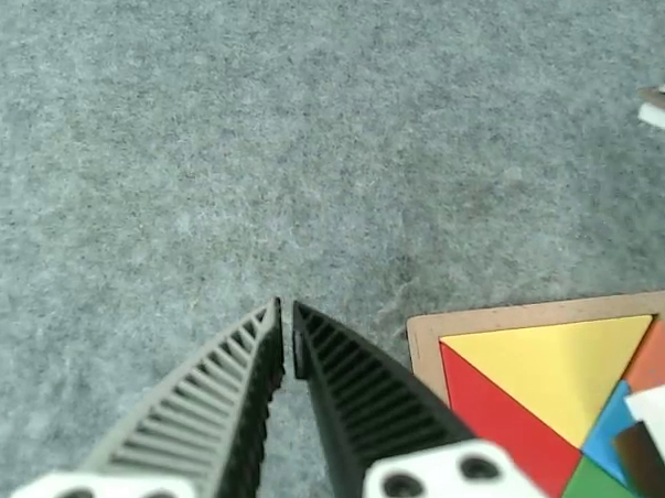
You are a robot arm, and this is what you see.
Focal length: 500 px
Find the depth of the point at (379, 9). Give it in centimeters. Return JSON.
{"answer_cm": 26.5}

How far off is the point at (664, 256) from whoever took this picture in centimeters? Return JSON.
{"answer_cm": 23.7}

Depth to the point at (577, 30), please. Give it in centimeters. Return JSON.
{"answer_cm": 27.6}

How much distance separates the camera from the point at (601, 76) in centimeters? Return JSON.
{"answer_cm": 26.7}

